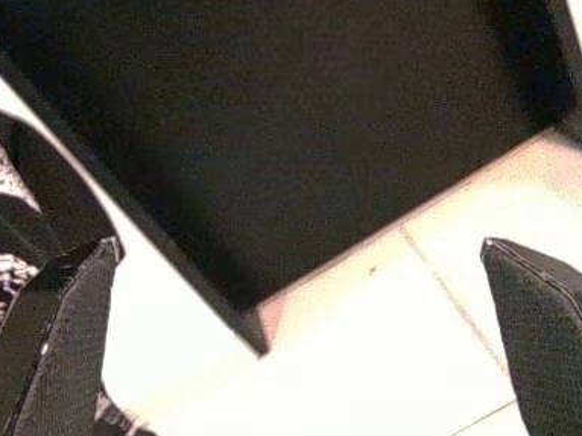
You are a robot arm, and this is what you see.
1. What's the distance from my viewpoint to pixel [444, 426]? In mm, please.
990mm
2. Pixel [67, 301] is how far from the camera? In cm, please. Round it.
9cm
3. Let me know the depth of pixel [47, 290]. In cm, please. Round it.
9cm
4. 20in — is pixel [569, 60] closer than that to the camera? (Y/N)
N
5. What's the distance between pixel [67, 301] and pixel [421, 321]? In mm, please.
1113mm
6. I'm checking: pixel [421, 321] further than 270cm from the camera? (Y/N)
N
